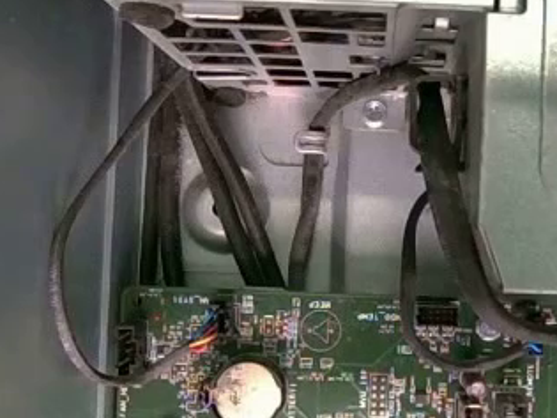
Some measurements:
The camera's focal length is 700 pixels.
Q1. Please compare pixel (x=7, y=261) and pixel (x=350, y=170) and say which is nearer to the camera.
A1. pixel (x=7, y=261)

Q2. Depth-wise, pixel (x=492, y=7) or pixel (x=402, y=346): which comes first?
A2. pixel (x=492, y=7)

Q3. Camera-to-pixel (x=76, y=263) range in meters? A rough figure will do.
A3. roughly 0.19 metres

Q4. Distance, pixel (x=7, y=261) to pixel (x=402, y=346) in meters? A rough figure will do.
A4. roughly 0.11 metres

